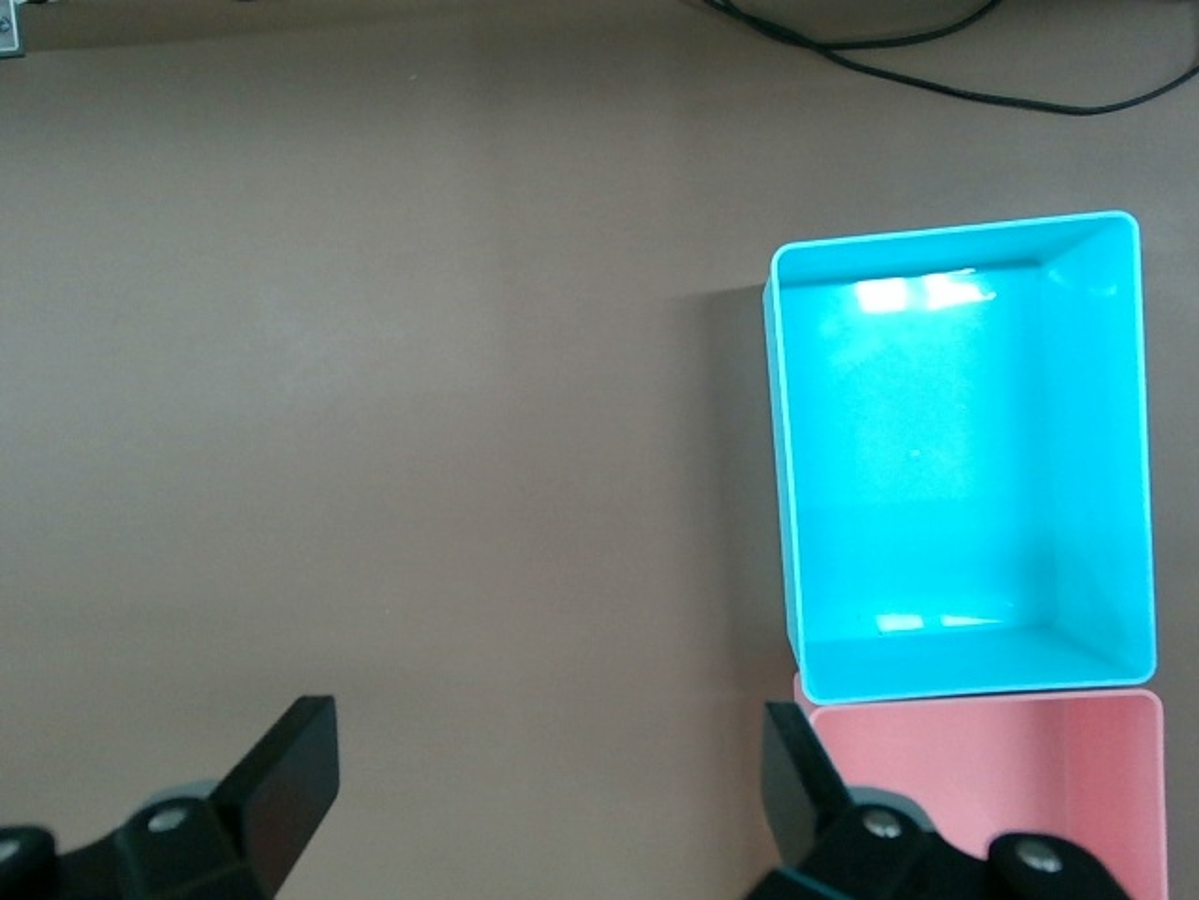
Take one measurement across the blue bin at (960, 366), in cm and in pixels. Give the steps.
True size: about 32.0 cm
Edge pixels: (949, 229), (977, 692)
Apparent size = sqrt((977 - 949)^2 + (692 - 229)^2) = 464 px
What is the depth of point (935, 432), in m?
0.58
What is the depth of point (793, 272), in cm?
54.2
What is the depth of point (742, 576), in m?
0.59
